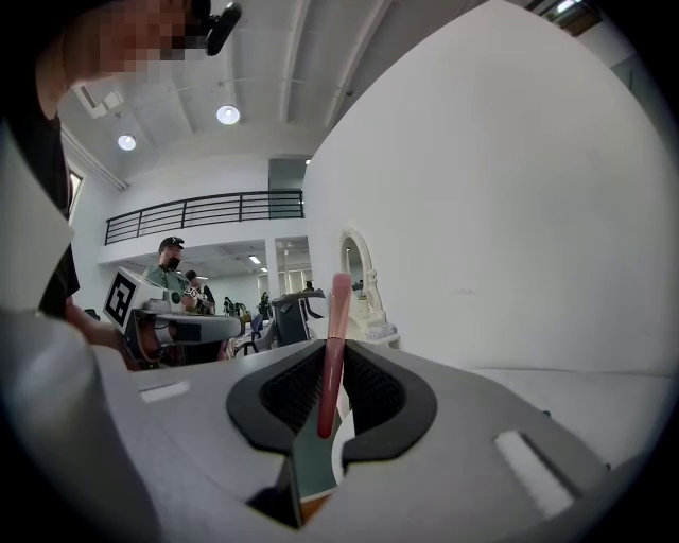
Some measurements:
Looking at this photo, what's the depth of the slim pink stick seen at (332,339)? Answer: Roughly 0.10 m.
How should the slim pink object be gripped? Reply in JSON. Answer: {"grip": "around the middle of the handle", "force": "gentle"}
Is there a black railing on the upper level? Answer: Yes, a black railing runs along the upper level.
Identify the one closer to the camera: the spot at pixel (430,170) or the spot at pixel (271,254). Answer: The spot at pixel (430,170).
Compute the depth of the spot at pixel (294,169) in camera coordinates. Answer: Roughly 4.49 m.
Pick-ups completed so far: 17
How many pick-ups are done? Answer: 17 pick-ups
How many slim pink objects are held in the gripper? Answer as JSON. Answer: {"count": 1}
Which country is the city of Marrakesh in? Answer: Marrakesh is in Morocco.
Next, the distance between the spot at pixel (293,133) and the slim pink stick seen at (332,339). Answer: Roughly 5.91 m.
